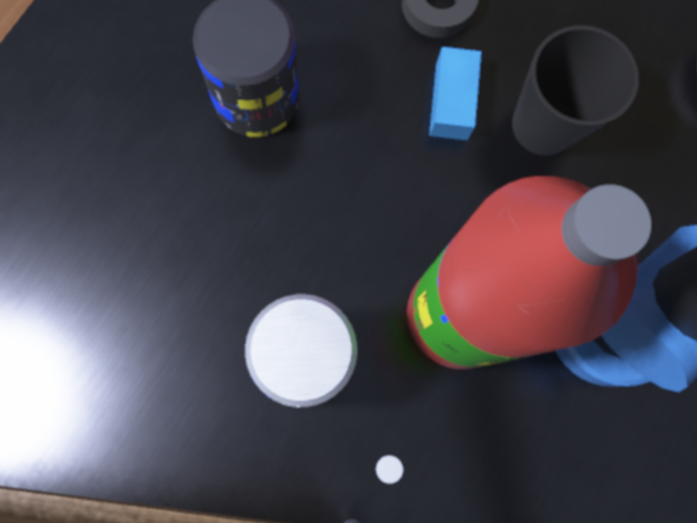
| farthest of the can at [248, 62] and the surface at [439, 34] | The surface at [439, 34] |
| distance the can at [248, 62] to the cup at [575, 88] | 27.7 cm |
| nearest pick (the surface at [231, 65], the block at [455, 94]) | The surface at [231, 65] |
